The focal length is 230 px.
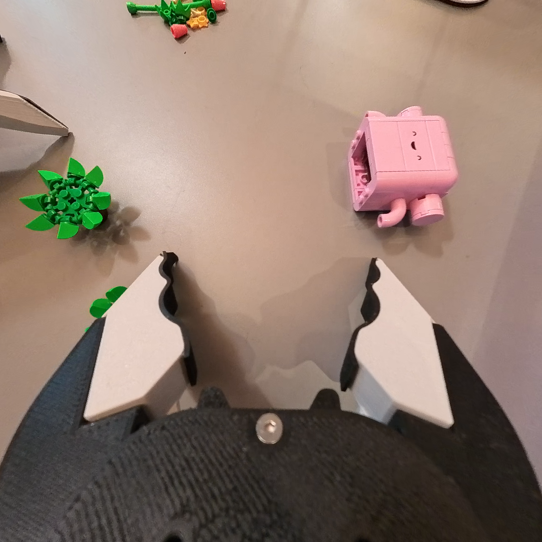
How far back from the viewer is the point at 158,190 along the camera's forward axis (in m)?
0.16

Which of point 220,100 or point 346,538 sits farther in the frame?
point 220,100

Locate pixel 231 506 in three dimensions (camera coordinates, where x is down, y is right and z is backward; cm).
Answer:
(4.1, -0.7, -4.0)

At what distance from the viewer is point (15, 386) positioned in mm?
129

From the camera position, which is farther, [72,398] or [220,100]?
[220,100]

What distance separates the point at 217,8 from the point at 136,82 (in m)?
0.09

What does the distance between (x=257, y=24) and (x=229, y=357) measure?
26.4cm

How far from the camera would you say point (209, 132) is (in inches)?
6.59

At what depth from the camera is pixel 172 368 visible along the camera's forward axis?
66mm

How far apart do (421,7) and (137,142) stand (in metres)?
0.27

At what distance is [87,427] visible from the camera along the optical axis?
0.175 feet

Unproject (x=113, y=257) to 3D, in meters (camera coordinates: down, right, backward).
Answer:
(-0.008, -0.101, -0.146)

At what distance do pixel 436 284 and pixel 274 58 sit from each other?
0.21 m

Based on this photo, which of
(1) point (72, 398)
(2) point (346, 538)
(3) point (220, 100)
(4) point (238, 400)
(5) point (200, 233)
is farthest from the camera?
(3) point (220, 100)

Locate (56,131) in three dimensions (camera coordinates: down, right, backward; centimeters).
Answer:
(-9.7, -14.9, -15.8)

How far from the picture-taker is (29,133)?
0.17m

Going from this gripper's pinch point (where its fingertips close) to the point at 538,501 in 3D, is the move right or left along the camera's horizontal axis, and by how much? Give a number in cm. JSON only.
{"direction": "right", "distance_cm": 5.1}

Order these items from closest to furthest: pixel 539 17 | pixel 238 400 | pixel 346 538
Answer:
pixel 346 538
pixel 238 400
pixel 539 17

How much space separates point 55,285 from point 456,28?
363 millimetres

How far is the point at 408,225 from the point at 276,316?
0.11m

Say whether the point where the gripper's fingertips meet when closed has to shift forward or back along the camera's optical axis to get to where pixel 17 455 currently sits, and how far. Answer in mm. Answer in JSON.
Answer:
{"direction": "back", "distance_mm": 104}

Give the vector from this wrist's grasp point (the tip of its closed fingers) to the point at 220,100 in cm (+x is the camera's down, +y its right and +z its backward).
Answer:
(-11.5, -3.8, -2.1)

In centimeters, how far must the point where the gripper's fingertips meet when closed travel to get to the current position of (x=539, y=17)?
30.9

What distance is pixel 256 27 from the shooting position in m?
0.19

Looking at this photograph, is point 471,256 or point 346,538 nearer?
point 346,538

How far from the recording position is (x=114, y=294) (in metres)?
0.12

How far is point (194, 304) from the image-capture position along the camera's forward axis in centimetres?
14.1
